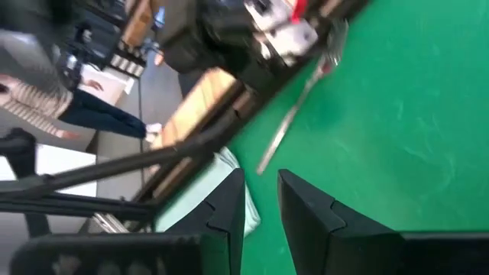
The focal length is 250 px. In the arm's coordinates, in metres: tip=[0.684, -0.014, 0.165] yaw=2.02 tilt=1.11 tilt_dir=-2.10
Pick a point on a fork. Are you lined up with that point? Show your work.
Fork: pixel (283, 127)
Going straight down, the gripper lands at: (393, 218)
Offset right in the picture ≈ -0.092 m
Offset up in the picture ≈ 0.116 m
Picture right, in the arm's axes = (cos(yaw), sin(yaw)) = (cos(2.02), sin(2.02)) = (-0.434, 0.901)
Picture up, in the arm's axes = (-sin(yaw), cos(yaw)) = (-0.901, -0.434)
Move = offset right · picture right + offset up · picture up = -0.092 · (-0.434, 0.901) + 0.116 · (-0.901, -0.434) = (-0.065, -0.133) m
New position = tip + move = (0.684, -0.014) + (-0.065, -0.133) = (0.619, -0.147) m
Distance to move = √((-0.065)² + (-0.133)²) = 0.148 m
Lined up (within 0.02 m)? 0.148 ≥ 0.02, so no
